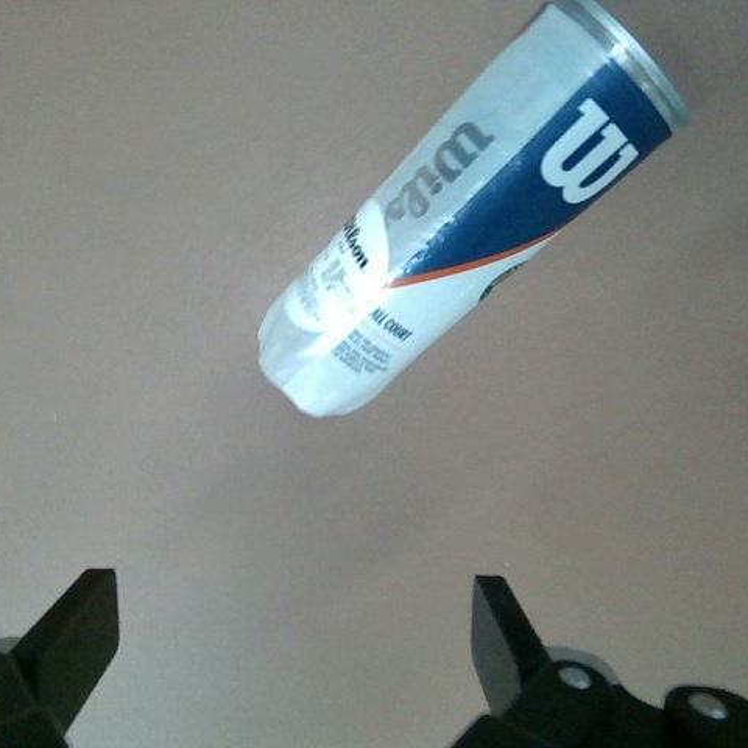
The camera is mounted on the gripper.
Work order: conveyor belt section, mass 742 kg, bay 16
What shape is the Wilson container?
It is a long cylinder.
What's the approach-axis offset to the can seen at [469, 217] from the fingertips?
9.3 centimeters
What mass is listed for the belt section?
742 kg
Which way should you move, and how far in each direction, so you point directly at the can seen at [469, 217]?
right 6.6 centimeters; up 12.1 centimeters
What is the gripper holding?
Nothing; its jaws are empty
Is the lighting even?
No, brighter in some areas
